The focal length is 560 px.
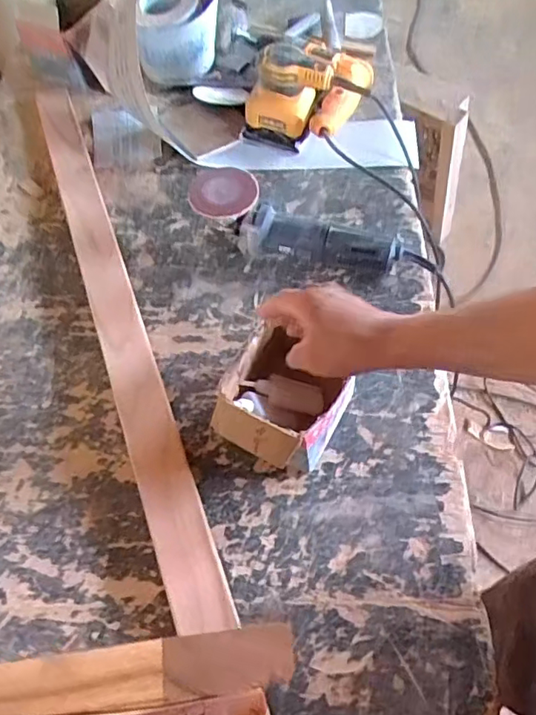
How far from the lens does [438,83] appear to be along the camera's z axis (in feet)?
3.927

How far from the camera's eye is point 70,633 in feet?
1.872

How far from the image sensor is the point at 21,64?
103.9cm

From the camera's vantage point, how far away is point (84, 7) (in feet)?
3.285

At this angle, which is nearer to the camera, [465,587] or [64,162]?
[465,587]

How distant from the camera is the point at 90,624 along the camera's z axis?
0.573 m

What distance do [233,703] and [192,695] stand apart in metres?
0.021

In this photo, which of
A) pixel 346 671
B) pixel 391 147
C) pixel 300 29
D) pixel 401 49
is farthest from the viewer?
pixel 401 49

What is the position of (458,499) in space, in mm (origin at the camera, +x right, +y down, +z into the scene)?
(213, 159, 612)

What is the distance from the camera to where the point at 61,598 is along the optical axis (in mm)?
591

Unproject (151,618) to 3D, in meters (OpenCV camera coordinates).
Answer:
(-0.118, 0.267, 0.569)

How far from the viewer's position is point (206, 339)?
750 mm

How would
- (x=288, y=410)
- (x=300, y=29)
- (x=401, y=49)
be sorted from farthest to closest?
(x=401, y=49) → (x=300, y=29) → (x=288, y=410)

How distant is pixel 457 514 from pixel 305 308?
0.990ft

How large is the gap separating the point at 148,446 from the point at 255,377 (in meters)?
0.145

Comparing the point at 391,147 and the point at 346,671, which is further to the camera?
the point at 391,147

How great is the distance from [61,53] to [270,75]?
1.318ft

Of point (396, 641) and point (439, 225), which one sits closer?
point (396, 641)

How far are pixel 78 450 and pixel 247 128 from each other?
55.8 cm

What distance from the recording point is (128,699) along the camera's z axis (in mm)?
286

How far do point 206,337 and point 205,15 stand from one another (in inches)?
24.10

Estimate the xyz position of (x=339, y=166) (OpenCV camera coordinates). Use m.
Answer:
(0.110, -0.293, 0.855)

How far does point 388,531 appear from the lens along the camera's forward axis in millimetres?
600
